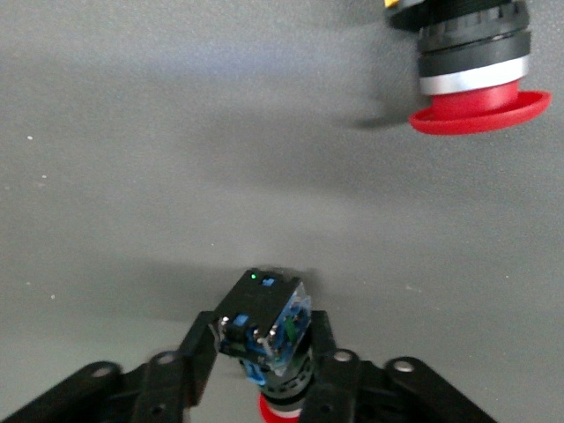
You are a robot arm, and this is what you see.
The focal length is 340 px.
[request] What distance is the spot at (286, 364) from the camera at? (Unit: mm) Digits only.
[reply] 135
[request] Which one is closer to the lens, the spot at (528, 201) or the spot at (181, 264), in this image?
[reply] spot at (528, 201)
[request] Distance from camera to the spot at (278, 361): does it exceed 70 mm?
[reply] yes
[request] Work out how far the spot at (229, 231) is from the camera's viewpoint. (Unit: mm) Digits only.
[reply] 153
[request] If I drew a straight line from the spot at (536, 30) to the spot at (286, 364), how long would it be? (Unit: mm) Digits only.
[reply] 147
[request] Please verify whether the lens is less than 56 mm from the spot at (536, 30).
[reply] no
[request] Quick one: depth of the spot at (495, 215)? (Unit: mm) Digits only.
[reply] 142
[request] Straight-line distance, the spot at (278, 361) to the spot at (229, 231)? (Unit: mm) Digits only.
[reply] 58
